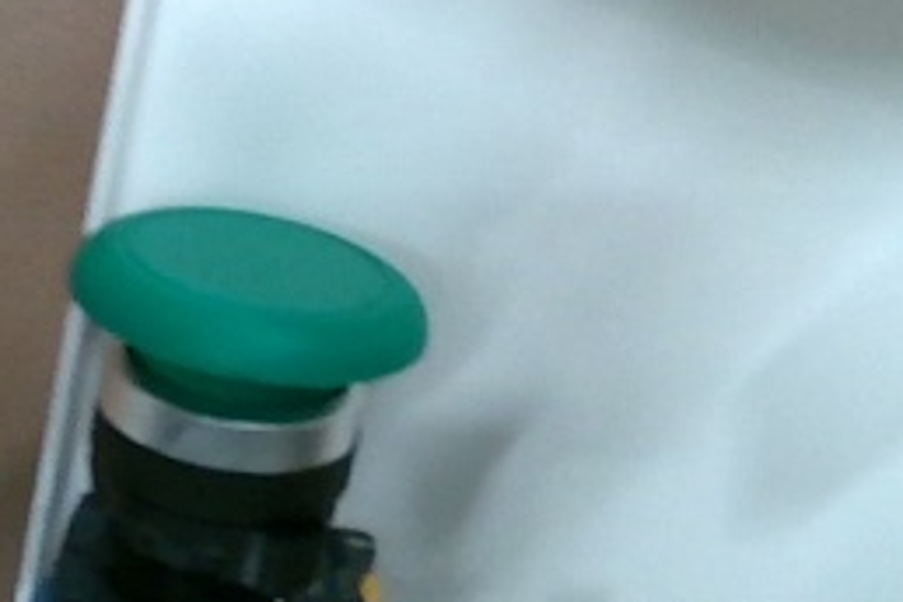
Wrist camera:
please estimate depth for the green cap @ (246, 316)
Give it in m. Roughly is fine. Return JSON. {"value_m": 0.15}
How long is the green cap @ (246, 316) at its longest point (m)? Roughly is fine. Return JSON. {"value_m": 0.04}
